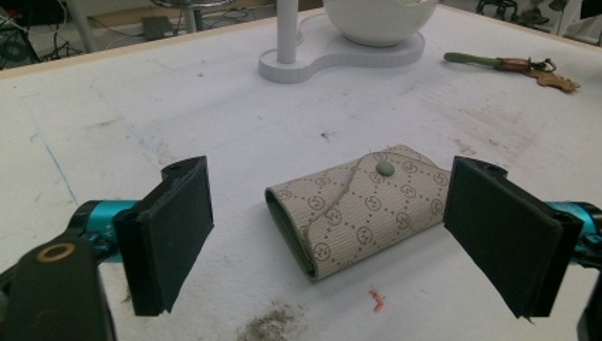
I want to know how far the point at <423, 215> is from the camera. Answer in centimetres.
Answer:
17.0
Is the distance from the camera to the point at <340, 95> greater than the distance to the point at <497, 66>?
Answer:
No
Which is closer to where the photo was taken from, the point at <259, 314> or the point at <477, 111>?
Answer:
point at <259, 314>
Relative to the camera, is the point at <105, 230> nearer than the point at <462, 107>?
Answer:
Yes
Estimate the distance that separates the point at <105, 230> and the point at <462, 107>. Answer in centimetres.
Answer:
32.3
